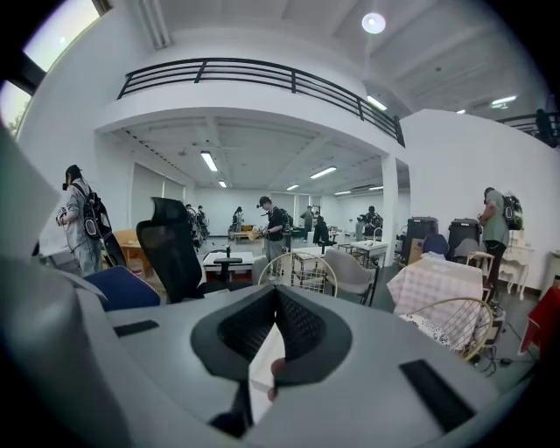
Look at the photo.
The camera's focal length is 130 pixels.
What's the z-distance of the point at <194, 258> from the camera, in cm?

Approximately 92.9 centimetres.

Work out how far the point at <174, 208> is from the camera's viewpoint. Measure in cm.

Approximately 77.6 centimetres.

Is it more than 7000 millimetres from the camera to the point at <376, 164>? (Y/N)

N.

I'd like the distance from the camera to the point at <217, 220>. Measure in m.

Approximately 4.954 metres.

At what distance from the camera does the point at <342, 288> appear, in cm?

Approximately 96.8 centimetres.

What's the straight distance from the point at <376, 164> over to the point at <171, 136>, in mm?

Approximately 5126 millimetres.

